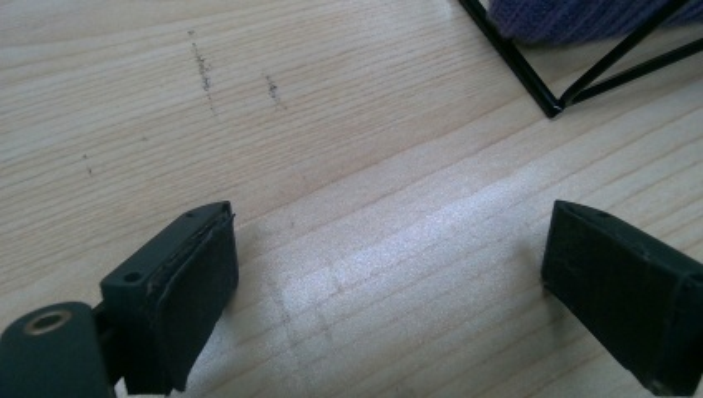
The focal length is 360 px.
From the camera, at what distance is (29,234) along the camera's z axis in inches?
4.20

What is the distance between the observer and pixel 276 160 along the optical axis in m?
0.12

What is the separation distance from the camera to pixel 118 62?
0.13 meters

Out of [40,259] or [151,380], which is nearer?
[151,380]

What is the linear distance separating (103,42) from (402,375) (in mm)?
154

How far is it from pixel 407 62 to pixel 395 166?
1.65 inches

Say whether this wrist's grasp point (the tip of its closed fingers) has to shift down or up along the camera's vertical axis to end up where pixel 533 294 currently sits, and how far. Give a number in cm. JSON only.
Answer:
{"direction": "down", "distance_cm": 1.9}

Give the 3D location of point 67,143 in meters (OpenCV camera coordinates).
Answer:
(-0.094, -0.018, 0.118)

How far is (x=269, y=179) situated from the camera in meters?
0.11

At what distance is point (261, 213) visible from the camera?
0.357ft

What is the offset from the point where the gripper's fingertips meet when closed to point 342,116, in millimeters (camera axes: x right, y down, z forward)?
(-13, -35, 7)

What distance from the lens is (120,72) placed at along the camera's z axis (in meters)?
0.13

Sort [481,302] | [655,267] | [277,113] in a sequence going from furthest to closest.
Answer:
1. [277,113]
2. [481,302]
3. [655,267]

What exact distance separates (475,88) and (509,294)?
69mm

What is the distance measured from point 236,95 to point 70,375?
9.8cm

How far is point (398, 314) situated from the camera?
0.10m

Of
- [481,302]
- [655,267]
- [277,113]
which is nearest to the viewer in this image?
[655,267]

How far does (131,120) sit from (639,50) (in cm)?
18.0

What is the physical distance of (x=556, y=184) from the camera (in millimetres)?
110

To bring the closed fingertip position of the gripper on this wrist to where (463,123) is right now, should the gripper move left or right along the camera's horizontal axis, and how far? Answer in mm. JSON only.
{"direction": "right", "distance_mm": 27}

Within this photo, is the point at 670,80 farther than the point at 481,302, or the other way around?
the point at 670,80

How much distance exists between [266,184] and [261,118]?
25 mm

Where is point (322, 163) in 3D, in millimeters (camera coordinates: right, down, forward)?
(-9, -11, 114)

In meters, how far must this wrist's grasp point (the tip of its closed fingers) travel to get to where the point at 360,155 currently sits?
0.02

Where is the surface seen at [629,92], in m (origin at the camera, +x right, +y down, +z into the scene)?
(0.095, -0.037, 0.123)

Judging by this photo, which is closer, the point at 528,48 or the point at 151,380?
the point at 151,380

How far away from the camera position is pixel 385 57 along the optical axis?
0.13 metres
